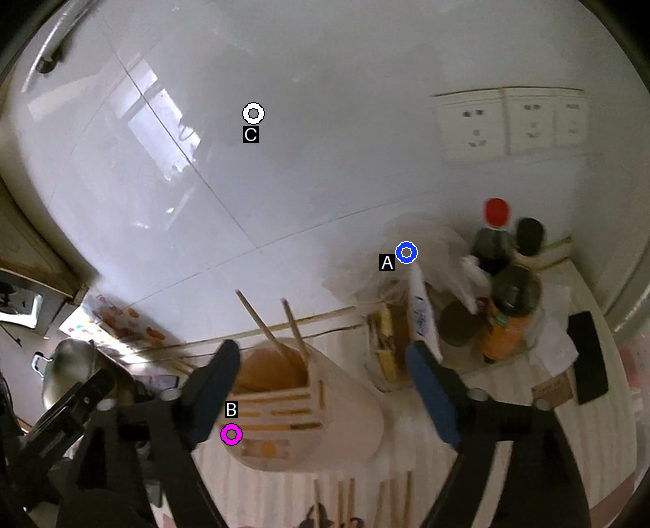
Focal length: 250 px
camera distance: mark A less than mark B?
nope
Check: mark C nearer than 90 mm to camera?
nope
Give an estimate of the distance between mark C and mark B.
317 mm
